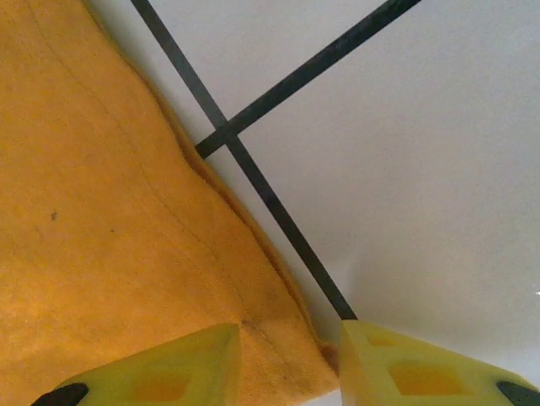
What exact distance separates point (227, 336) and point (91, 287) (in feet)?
0.203

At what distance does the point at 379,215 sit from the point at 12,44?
106mm

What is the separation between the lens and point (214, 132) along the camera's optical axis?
0.319 ft

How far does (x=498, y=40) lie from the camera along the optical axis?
0.073 m

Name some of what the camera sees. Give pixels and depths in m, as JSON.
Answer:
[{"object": "orange cloth", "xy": [69, 222], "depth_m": 0.119}]

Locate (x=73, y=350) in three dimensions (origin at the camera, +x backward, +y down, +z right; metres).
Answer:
(-0.135, 0.049, -0.066)

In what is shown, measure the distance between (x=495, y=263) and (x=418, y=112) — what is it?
37 millimetres

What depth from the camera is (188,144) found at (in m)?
0.098

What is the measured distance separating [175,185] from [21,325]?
86 millimetres

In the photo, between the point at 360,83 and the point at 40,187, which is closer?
the point at 360,83

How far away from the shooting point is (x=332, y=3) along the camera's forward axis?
0.081 m

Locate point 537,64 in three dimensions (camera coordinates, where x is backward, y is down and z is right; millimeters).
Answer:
(-72, -26, 50)

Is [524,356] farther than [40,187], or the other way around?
[40,187]

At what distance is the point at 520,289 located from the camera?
3.35 inches

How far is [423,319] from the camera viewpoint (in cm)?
9.4

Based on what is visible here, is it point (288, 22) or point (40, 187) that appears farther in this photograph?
point (40, 187)

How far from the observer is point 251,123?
9.4 centimetres

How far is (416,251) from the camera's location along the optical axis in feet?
0.295
